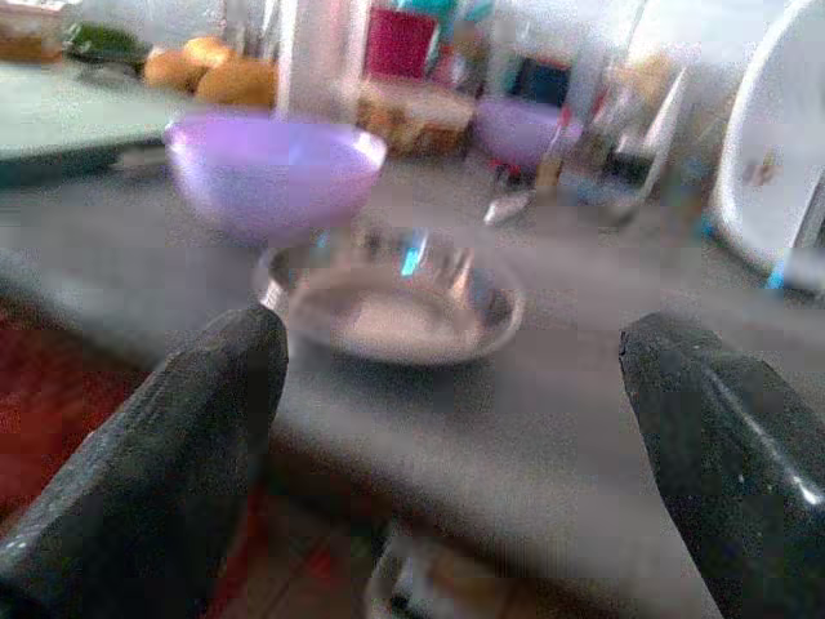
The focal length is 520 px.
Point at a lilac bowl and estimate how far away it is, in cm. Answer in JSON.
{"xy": [236, 183], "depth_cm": 28.5}
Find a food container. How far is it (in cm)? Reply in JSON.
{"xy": [422, 119], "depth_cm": 57.8}
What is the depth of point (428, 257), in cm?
30.4
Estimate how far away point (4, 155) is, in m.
0.35
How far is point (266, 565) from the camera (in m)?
0.86
